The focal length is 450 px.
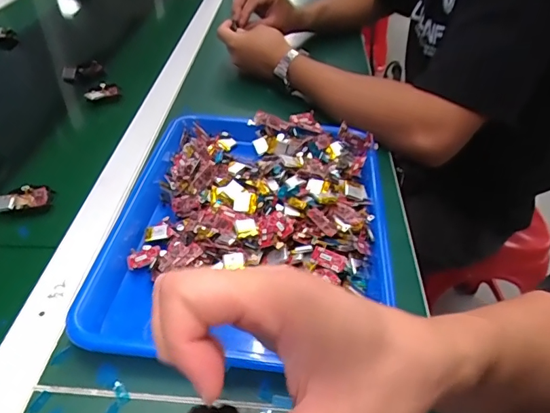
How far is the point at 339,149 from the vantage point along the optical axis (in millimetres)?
502

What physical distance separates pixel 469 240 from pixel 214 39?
0.555 meters

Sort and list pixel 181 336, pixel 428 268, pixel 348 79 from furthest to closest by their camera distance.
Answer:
pixel 428 268 → pixel 348 79 → pixel 181 336

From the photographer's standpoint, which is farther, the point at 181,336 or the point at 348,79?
the point at 348,79

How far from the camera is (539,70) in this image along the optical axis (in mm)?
579

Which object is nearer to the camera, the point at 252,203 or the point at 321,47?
the point at 252,203

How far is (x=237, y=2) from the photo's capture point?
0.740 metres

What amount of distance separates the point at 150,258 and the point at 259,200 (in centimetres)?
11.5

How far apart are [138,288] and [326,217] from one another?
17.7cm

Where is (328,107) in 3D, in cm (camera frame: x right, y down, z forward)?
(7.6, -13.9, 63.4)

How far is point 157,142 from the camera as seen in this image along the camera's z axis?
1.802 feet

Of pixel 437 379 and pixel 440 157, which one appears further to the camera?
pixel 440 157

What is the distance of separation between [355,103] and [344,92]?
2.4cm

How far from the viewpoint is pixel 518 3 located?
0.450 m

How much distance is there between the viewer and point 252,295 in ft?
0.546

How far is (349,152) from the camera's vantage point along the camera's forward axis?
0.504 m

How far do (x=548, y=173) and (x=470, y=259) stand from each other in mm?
191

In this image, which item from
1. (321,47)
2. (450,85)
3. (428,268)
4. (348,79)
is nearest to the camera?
(450,85)

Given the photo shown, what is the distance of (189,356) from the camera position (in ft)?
0.530

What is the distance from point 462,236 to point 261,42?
1.525 ft

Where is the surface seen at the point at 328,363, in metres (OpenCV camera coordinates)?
(0.020, 0.058, 0.167)

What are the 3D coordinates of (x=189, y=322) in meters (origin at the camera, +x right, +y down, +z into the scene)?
(-0.031, 0.042, 0.163)

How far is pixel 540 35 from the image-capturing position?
0.521 metres
